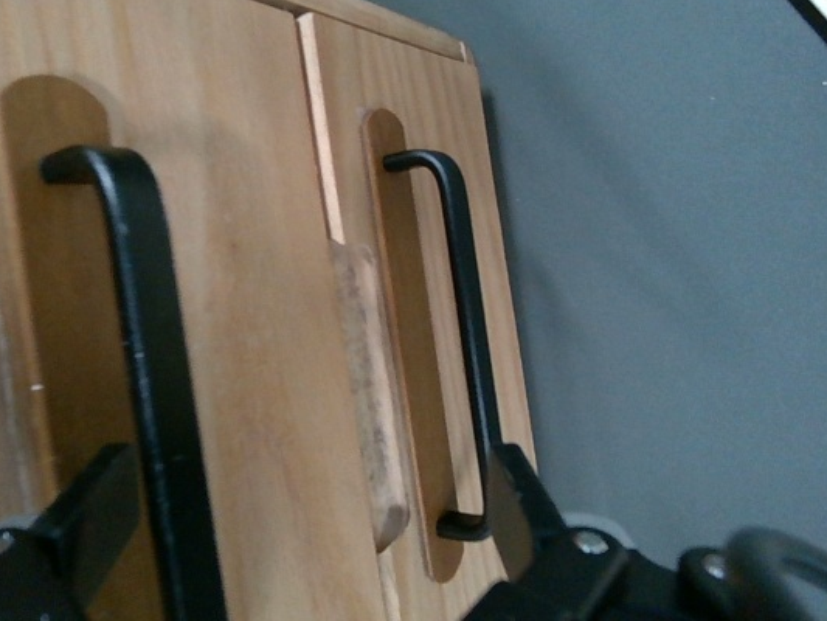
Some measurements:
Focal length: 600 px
Is the handle seen at (124, 182) less than 4 centimetres from where the fingers end? Answer yes or no. Answer: no
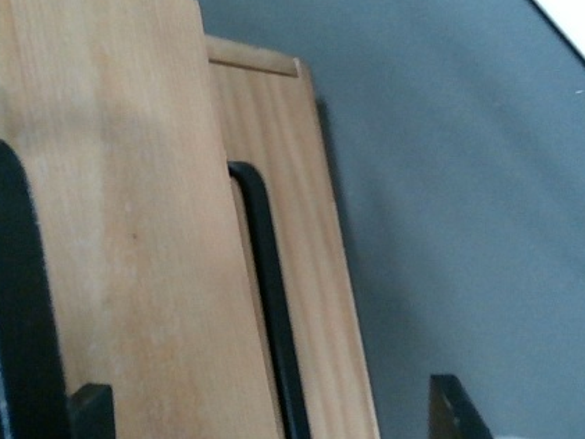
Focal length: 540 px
Is the handle seen at (298, 435) less than 7 centimetres from where the fingers end? Answer yes or no. Answer: no
